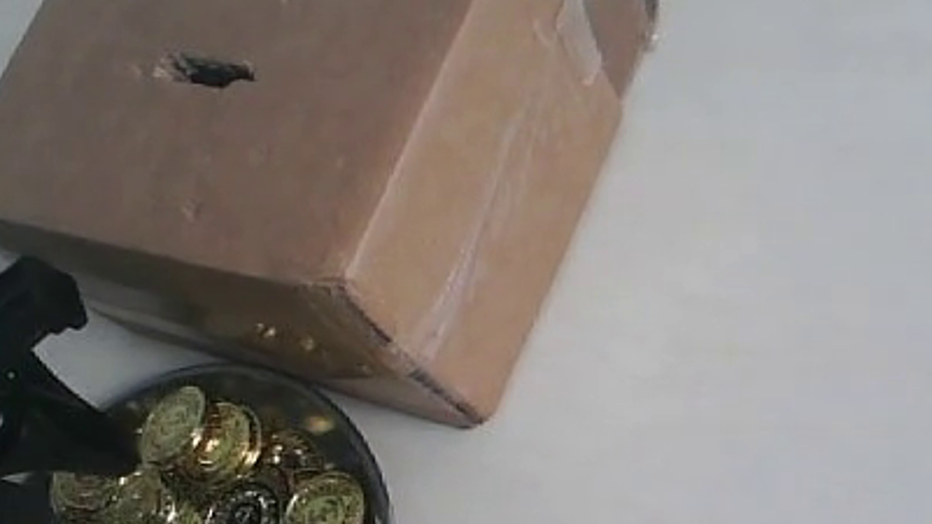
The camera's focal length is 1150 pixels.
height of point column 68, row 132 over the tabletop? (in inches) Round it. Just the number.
4
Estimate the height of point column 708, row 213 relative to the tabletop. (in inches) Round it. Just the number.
0
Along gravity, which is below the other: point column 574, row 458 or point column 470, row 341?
point column 574, row 458
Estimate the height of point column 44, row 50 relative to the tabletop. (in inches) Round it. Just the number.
4
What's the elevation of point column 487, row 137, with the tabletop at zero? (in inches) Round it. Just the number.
3
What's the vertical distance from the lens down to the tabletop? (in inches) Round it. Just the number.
14
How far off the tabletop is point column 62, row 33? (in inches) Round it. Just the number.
4
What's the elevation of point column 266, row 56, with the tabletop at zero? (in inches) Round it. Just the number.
4
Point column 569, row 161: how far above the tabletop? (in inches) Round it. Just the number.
1
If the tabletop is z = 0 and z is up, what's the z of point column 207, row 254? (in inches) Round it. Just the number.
4
